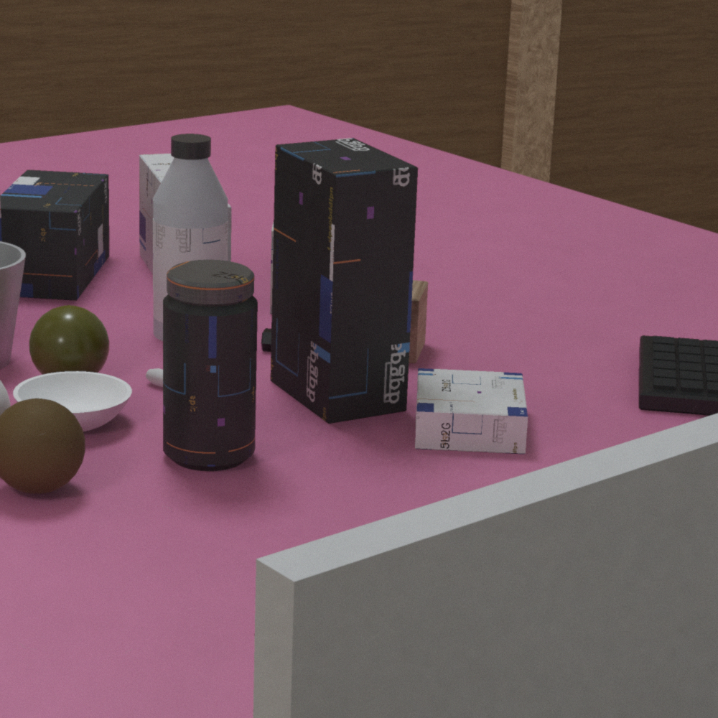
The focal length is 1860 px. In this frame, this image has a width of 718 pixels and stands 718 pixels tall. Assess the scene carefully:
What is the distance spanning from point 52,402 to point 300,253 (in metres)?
0.226

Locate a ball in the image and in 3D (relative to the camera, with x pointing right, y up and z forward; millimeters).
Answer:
[39,446], at (-192, -52, 1120)

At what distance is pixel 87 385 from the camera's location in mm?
1291

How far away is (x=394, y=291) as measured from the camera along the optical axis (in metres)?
1.271

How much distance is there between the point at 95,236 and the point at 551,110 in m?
2.768

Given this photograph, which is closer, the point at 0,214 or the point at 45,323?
the point at 45,323

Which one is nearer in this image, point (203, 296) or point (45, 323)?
point (203, 296)

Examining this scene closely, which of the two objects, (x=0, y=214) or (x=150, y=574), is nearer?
(x=150, y=574)

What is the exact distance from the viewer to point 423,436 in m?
1.240

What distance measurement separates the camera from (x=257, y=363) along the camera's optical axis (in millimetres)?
1390

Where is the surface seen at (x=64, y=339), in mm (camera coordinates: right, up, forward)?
(-206, 14, 1301)

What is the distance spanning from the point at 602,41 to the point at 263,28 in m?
0.841

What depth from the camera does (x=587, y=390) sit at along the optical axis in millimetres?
1360

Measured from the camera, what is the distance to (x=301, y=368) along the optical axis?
4.281 feet

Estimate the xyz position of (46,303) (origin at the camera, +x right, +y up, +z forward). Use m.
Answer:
(-0.253, 0.045, 1.507)

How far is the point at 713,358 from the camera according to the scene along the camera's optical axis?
138.6 centimetres

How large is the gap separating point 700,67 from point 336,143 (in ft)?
10.589

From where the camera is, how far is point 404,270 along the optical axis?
1270 millimetres
